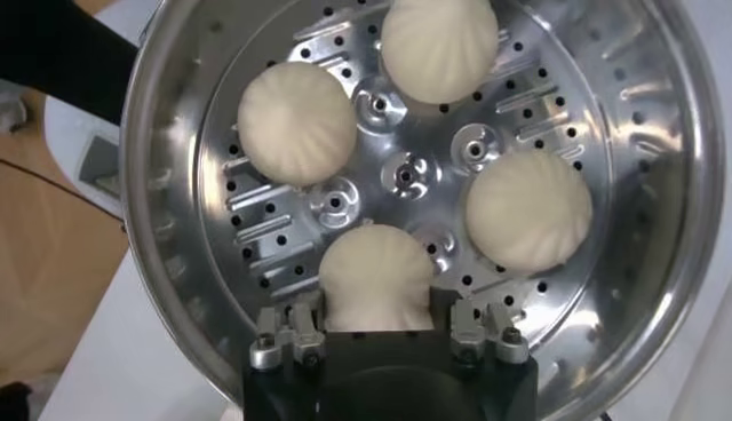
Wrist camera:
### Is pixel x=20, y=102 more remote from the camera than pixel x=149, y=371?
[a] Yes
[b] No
a

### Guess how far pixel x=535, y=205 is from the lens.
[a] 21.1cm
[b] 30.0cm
a

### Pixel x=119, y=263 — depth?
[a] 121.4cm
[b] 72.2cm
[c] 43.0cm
a

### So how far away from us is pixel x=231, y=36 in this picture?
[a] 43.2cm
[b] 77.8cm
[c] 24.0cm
c

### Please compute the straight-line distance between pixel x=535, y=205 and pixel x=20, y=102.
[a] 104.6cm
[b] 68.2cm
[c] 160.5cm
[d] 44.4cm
c

